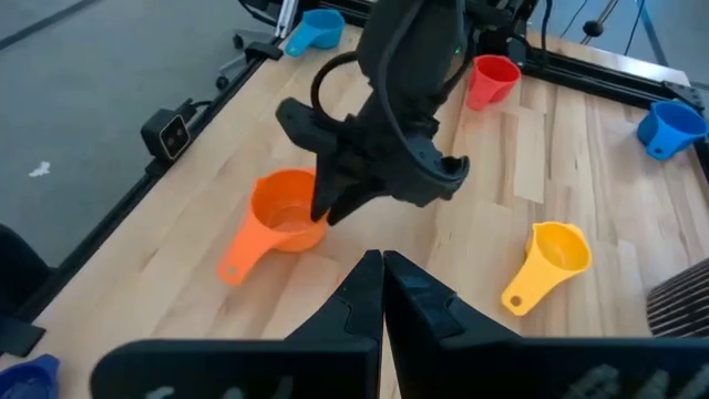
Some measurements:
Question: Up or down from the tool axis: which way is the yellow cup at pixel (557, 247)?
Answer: down

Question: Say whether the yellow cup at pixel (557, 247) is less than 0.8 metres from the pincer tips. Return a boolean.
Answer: true

